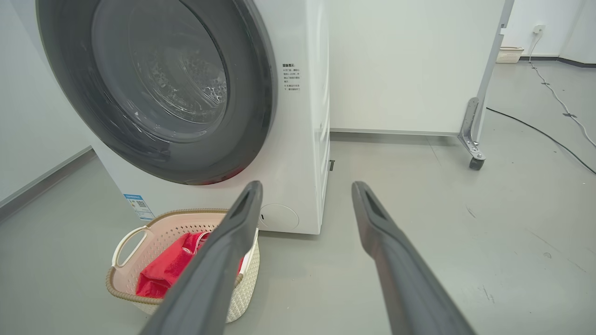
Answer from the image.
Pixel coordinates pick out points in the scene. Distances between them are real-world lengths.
The segment joining the point at (229, 164) and the point at (63, 312) has a length of 0.545 m.
The point at (63, 312) appears at a camera distance of 0.509 m.
The scene depth at the point at (229, 164) is 0.461 m.
